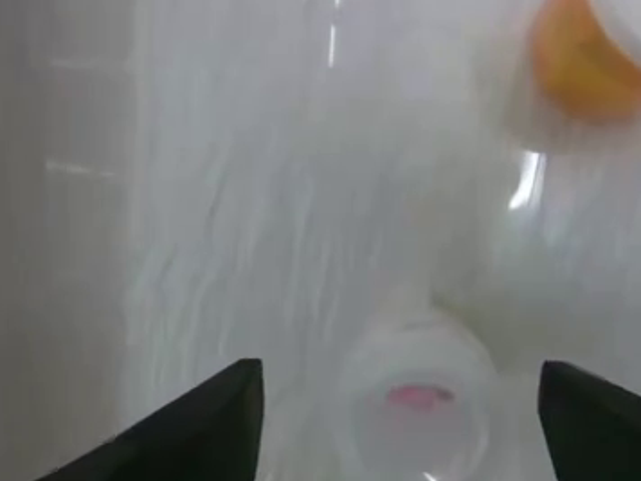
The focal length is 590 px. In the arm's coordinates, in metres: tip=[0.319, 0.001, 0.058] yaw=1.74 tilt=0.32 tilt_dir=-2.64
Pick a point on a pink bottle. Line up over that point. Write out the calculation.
Pink bottle: pixel (411, 402)
Going straight down, the gripper lands at: (409, 332)
Offset right in the picture: about 0.000 m
Offset up in the picture: about -0.022 m
Picture right, in the arm's axes = (cos(yaw), sin(yaw)) = (cos(1.74), sin(1.74)) = (-0.168, 0.986)
Picture up, in the arm's axes = (-sin(yaw), cos(yaw)) = (-0.986, -0.168)
Move = offset right * picture right + offset up * picture up = 0.000 * (-0.168, 0.986) + (-0.022) * (-0.986, -0.168) = (0.022, 0.004) m
New position = tip + move = (0.319, 0.001) + (0.022, 0.004) = (0.341, 0.005) m
Distance to move = sqrt(0.022^2 + 0.004^2) = 0.022 m
Lined up before the move (within 0.02 m)? 0.022 >= 0.02, so no
